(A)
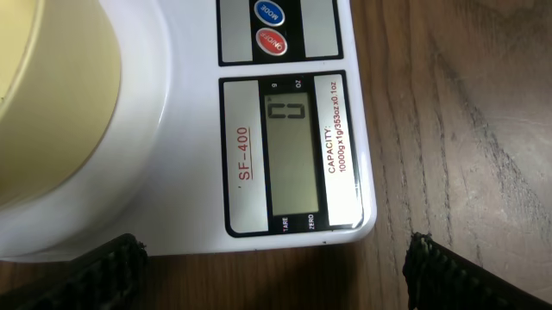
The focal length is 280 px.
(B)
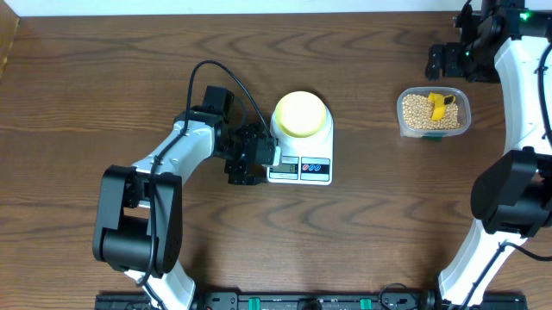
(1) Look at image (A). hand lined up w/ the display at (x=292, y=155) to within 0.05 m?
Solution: Yes.
